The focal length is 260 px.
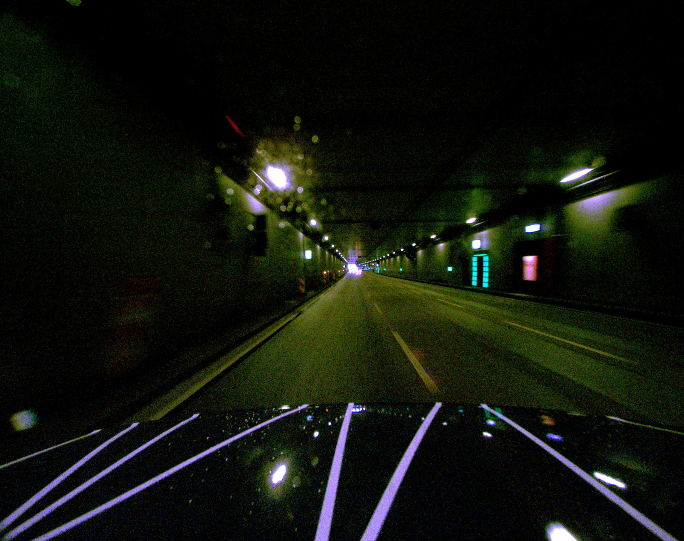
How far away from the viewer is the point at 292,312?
1061 cm

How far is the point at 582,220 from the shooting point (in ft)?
32.1

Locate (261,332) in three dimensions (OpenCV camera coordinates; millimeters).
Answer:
(-2196, 1680, 7105)

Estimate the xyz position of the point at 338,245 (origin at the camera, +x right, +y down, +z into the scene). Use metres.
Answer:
(-0.40, -3.45, 36.19)

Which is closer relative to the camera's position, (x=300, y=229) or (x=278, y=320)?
(x=278, y=320)

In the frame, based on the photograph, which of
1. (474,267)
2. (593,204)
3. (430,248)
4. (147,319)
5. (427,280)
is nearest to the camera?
(147,319)

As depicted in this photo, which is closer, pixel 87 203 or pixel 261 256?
pixel 87 203

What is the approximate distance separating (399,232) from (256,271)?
58.9 ft

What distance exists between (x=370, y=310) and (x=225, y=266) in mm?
5780

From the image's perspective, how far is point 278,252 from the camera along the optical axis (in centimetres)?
1221

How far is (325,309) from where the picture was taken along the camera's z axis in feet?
38.5

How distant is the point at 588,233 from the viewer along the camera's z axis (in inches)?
375

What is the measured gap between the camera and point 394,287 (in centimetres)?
2151

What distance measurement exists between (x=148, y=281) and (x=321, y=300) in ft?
35.5

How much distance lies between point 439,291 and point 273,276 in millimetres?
11259

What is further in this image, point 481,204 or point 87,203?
point 481,204

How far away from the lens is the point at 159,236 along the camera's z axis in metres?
4.83

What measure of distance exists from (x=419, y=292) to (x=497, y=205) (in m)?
6.86

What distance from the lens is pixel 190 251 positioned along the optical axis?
570 cm

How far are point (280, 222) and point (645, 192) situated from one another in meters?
13.3

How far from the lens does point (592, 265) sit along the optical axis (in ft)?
30.8

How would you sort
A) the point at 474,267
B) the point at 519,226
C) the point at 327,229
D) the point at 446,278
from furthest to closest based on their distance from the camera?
the point at 446,278
the point at 327,229
the point at 474,267
the point at 519,226

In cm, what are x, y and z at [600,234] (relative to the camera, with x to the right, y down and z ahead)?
(943, -129, 908)
